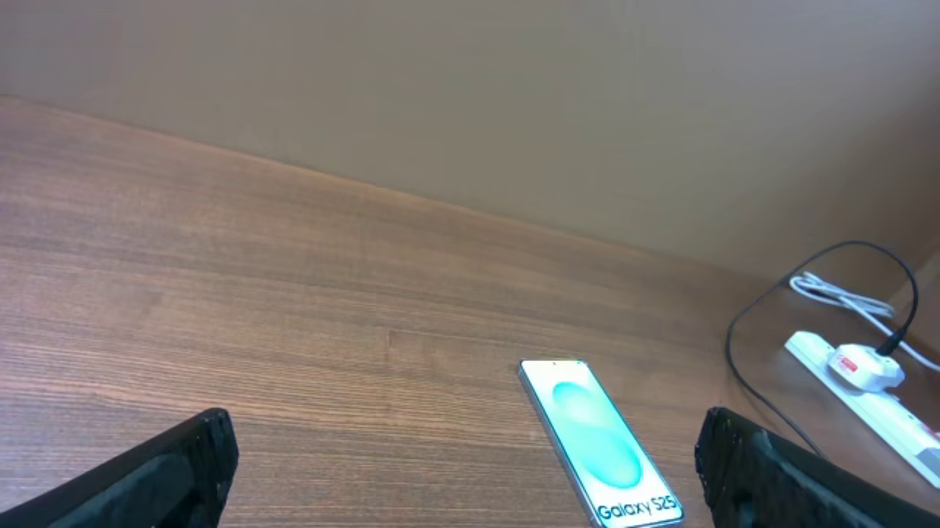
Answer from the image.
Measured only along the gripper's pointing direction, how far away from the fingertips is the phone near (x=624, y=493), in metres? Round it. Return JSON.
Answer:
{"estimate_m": 0.14}
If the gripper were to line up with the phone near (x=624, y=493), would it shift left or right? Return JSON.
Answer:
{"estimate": "right"}
